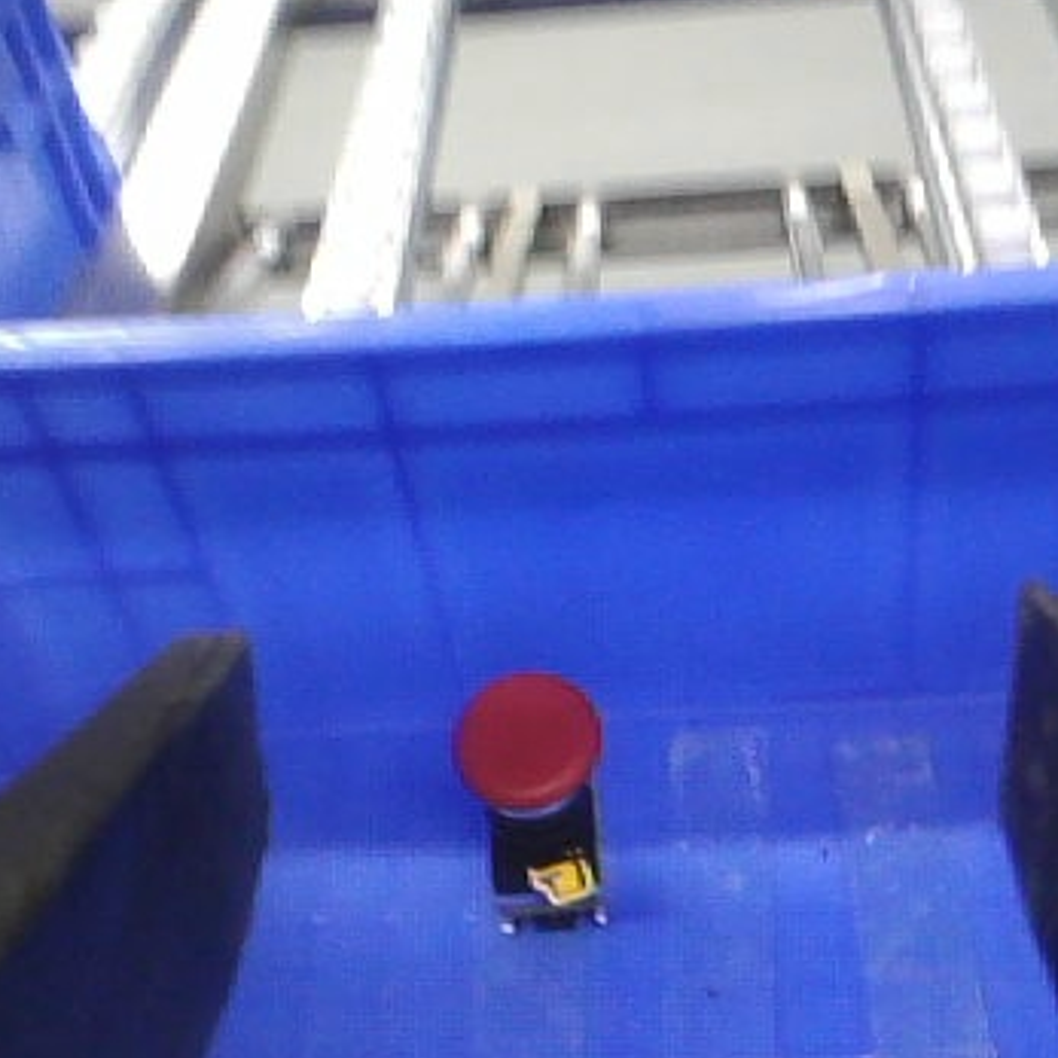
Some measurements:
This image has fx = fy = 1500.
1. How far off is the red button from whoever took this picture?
38.8 centimeters
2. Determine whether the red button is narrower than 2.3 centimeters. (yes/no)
No
